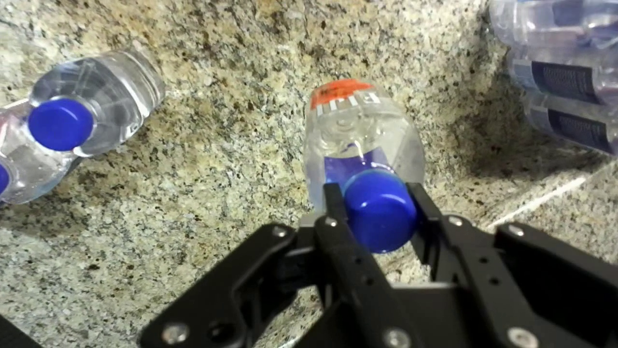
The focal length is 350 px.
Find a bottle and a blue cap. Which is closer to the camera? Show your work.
Bottle: at (578, 121), depth: about 39.7 cm
Blue cap: at (61, 122), depth: about 20.9 cm
Comparison: 20.9 < 39.7
Closer: blue cap
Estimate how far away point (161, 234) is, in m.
0.44
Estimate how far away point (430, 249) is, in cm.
13.6
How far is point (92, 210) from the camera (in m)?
0.41
